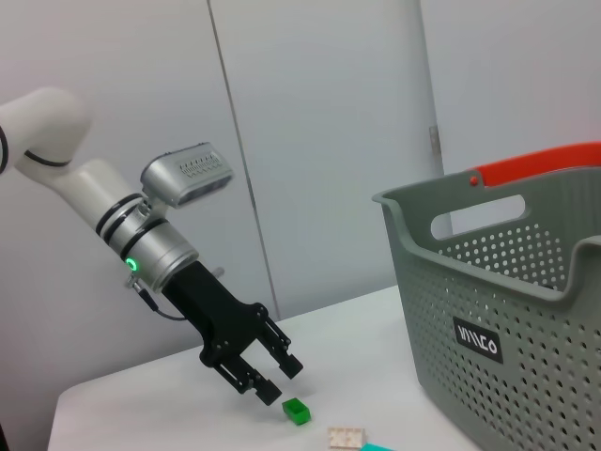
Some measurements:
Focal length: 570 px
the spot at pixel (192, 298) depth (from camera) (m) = 0.541
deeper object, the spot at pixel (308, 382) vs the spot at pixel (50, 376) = spot at pixel (50, 376)
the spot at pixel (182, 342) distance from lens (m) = 0.849
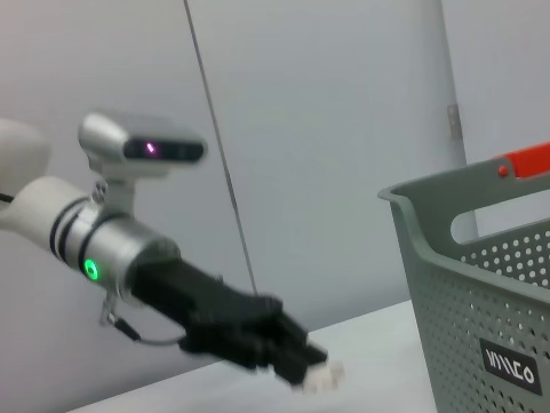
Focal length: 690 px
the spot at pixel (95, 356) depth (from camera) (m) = 0.827
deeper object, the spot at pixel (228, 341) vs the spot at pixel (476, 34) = spot at pixel (476, 34)
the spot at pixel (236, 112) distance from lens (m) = 0.838
